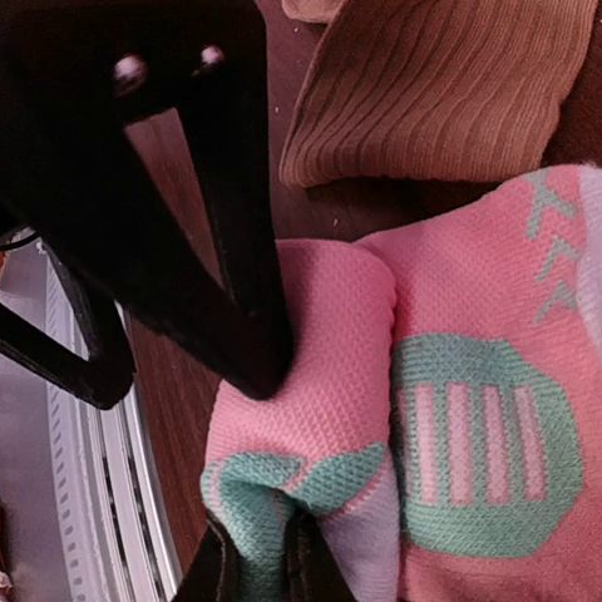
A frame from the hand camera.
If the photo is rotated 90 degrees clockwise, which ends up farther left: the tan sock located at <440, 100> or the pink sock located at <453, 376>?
The pink sock
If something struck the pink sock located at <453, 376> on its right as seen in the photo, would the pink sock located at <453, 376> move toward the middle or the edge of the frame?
The middle
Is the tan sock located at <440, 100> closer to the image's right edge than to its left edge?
Yes
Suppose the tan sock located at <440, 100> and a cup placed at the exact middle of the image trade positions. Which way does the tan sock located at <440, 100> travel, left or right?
Left
